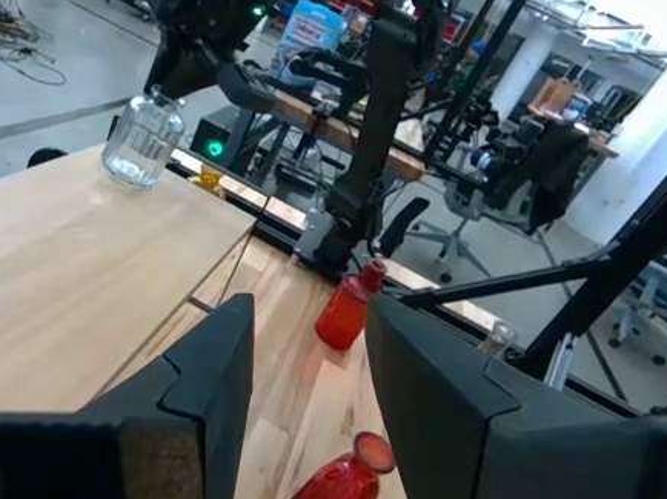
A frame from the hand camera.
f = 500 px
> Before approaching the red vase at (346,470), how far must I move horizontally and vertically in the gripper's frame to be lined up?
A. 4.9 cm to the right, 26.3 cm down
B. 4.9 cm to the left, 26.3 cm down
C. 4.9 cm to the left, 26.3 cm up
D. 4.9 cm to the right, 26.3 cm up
A.
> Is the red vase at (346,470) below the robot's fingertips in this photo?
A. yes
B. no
A.
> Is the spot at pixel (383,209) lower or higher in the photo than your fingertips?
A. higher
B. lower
A.
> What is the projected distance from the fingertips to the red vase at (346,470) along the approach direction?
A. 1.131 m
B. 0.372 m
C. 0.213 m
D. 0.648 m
C.
